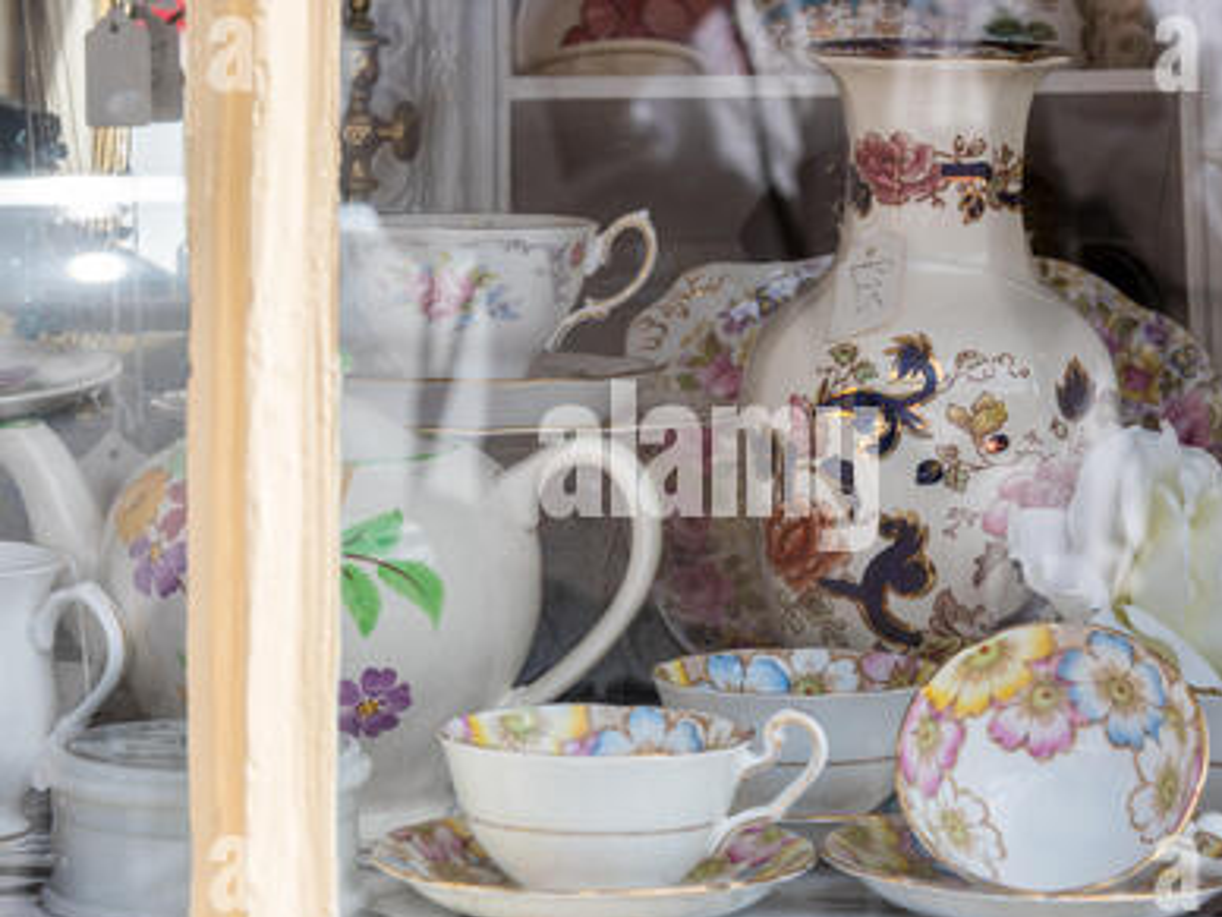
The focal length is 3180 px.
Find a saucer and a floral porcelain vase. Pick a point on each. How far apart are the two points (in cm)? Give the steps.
Saucer: pixel (590, 909), depth ≈ 100.8 cm
Floral porcelain vase: pixel (927, 357), depth ≈ 110.8 cm
Offset across the image ≈ 21.2 cm
Depth offset = 110.8 - 100.8 = 10.0 cm
Distance = sqrt(offset across the image^2 + depth offset^2) = sqrt(21.2^2 + 10.0^2) = 23.4 cm
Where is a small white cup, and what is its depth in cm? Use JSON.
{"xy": [612, 789], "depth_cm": 100.2}
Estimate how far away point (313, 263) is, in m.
0.99
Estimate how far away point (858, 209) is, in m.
1.14
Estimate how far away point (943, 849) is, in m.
1.04
